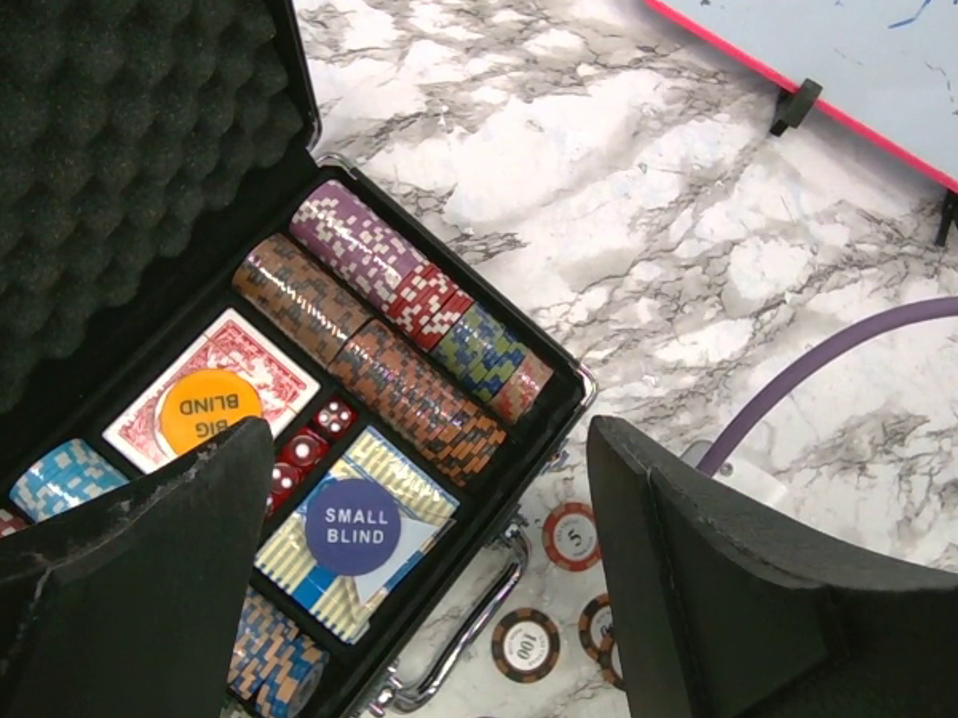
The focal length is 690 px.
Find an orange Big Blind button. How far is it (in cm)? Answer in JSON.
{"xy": [213, 396], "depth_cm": 34.8}
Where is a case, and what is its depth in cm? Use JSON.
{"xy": [80, 383], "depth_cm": 33.1}
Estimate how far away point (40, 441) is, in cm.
32.2
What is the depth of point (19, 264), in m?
0.279
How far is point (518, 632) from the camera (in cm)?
38.9
